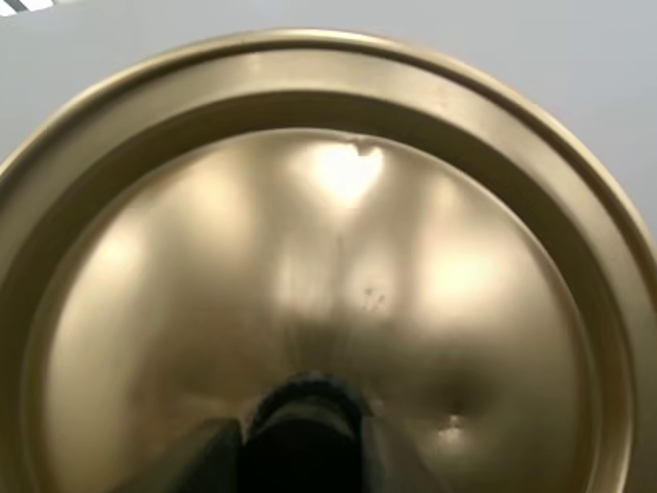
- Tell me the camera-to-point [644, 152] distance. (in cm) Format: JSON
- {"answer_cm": 44.4}
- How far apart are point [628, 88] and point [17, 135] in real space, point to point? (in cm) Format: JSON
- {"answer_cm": 41.3}
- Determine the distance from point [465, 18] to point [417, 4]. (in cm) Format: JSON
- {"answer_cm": 3.5}
